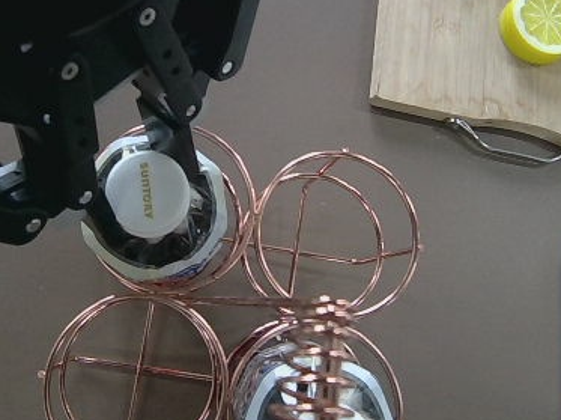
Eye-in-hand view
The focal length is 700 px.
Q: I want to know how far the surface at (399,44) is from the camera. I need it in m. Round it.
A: 0.54 metres
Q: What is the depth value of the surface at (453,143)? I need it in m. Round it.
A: 0.54 metres
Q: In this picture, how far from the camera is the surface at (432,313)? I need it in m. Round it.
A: 0.51 metres
